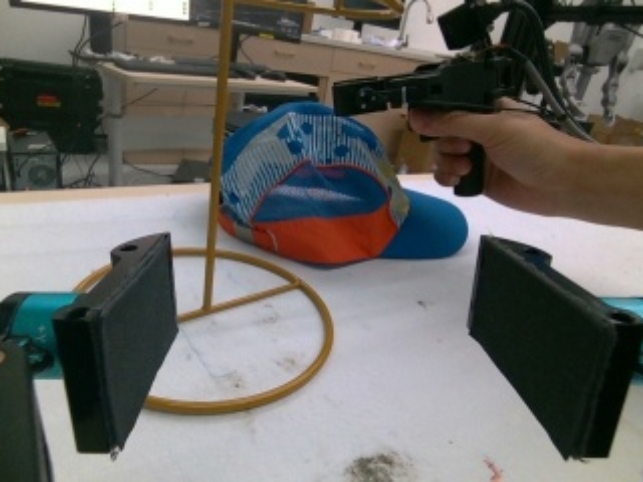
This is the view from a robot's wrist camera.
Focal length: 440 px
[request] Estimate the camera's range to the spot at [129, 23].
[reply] approximately 222.1 cm
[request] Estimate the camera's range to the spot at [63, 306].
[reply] approximately 6.9 cm
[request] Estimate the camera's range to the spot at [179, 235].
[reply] approximately 36.1 cm
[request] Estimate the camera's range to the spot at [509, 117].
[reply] approximately 33.8 cm
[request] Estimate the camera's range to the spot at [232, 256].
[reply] approximately 33.8 cm
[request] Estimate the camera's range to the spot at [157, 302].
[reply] approximately 8.7 cm
